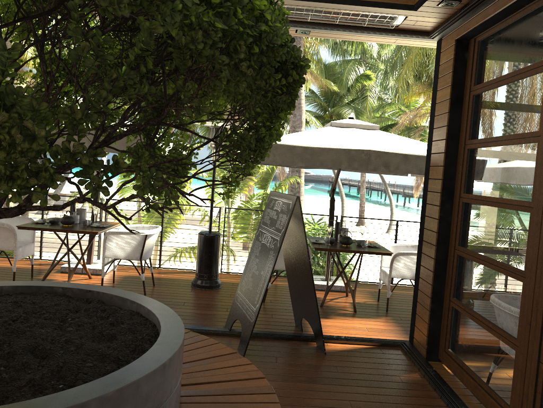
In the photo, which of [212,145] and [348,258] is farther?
[348,258]

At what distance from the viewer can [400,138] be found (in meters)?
5.30

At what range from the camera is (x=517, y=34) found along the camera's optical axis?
334 centimetres

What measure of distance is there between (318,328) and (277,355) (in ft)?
1.44

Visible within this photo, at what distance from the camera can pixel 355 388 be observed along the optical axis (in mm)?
3564

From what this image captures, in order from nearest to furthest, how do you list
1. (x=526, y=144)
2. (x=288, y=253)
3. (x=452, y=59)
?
(x=526, y=144), (x=452, y=59), (x=288, y=253)

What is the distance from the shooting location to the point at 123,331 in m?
2.12

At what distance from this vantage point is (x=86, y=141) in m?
4.62

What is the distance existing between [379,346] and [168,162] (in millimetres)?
3522

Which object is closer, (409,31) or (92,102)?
(92,102)

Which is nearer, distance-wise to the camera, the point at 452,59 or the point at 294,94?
the point at 294,94

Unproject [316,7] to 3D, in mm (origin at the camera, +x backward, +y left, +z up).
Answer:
(-3925, -378, 1565)

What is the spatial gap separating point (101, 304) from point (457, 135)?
3.19m

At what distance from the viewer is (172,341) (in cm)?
198

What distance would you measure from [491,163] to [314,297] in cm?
182

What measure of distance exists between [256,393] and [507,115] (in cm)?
260

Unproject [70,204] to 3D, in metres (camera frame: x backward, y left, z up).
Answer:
(-1.70, 0.73, -0.04)

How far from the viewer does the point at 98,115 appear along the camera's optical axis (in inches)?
117

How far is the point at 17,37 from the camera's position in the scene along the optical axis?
273 centimetres

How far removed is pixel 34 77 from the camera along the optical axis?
2953 mm

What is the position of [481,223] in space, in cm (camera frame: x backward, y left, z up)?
(-365, -163, -22)

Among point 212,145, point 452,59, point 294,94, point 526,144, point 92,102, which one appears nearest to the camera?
point 92,102

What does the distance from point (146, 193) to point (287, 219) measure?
9.39 feet
